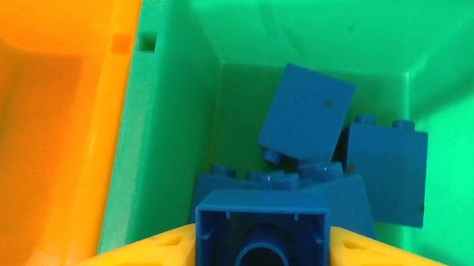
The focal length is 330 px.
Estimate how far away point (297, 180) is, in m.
0.12
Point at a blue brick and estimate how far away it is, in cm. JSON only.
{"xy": [264, 241], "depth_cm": 8.1}
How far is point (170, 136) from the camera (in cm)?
11.6
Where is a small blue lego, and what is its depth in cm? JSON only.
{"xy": [303, 124], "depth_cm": 14.0}
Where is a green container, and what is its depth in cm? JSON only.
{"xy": [429, 38], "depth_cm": 13.1}
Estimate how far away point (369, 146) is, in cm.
13.7
